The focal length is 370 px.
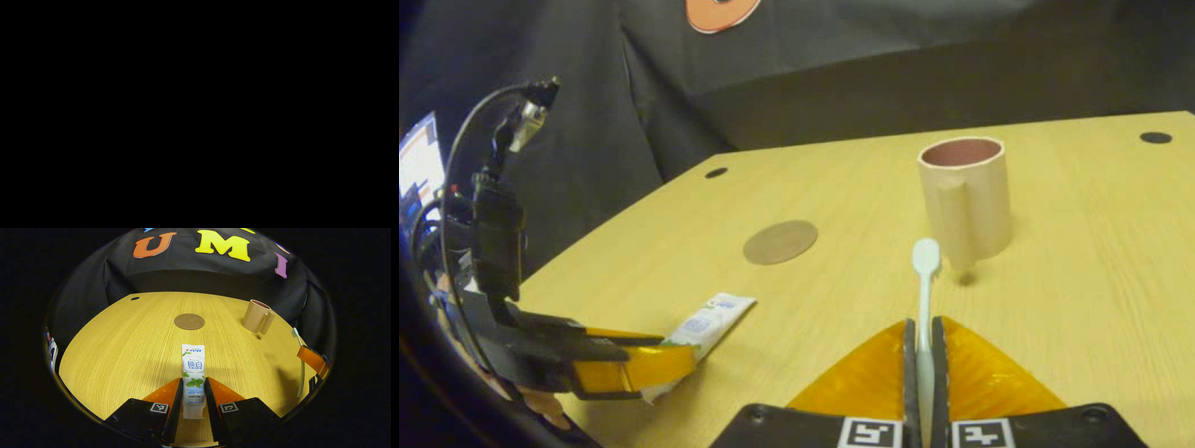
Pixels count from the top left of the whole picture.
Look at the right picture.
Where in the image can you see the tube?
(701, 324)

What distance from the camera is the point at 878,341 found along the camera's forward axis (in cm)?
12.9

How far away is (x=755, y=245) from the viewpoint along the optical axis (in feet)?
1.505

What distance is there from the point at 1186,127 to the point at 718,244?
76.0 cm

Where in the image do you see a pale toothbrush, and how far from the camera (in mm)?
[926,270], 168 mm

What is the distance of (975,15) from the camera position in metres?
0.466

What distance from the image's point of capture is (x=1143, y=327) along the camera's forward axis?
153 millimetres

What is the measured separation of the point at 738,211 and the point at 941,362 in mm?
501

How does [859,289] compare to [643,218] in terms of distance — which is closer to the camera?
[859,289]

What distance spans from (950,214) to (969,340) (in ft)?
0.518

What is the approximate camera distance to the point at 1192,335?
0.392 ft

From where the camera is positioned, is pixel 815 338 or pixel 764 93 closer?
pixel 815 338

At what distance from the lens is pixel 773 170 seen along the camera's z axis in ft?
2.364

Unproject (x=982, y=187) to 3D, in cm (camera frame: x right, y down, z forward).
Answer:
(14.3, -3.0, 25.5)

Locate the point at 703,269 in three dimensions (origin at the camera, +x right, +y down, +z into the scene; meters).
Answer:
(-0.121, 0.066, 0.448)

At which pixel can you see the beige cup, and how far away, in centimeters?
(965, 195), 24.6 centimeters

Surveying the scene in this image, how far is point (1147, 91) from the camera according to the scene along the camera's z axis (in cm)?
36.8

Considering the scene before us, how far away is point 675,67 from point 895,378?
100.1 cm

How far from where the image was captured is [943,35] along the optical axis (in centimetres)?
52.0

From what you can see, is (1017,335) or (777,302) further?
(777,302)
